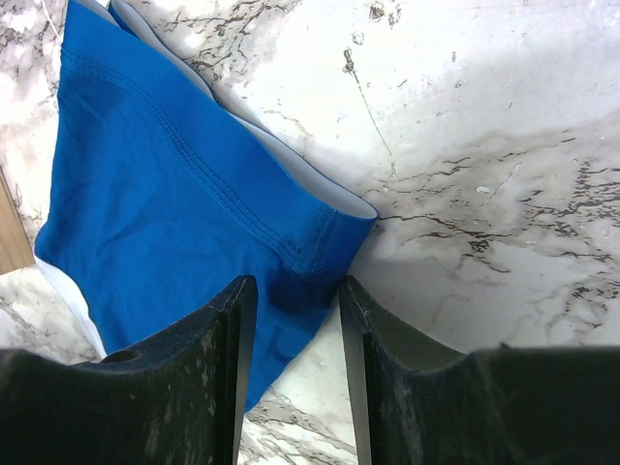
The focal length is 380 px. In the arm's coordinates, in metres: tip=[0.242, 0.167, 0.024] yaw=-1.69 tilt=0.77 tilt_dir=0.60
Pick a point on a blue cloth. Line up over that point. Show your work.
Blue cloth: at (172, 203)
Spot straight below the gripper: (303, 281)
Error right in the image ≈ -0.080 m
Error up in the image ≈ 0.023 m
Image right, in the arm's axes = (cos(yaw), sin(yaw)) = (cos(-1.69), sin(-1.69)) = (-0.119, -0.993)
Image up, in the arm's axes = (-sin(yaw), cos(yaw)) = (0.993, -0.119)
Move = error right · image right + error up · image up = -0.080 · (-0.119, -0.993) + 0.023 · (0.993, -0.119) = (0.032, 0.077) m
New position = tip + move = (0.242, 0.167) + (0.032, 0.077) = (0.274, 0.244) m
Length of the move = √(0.032² + 0.077²) = 0.083 m
Already lined up (within 0.02 m)? 0.083 ≥ 0.02, so no
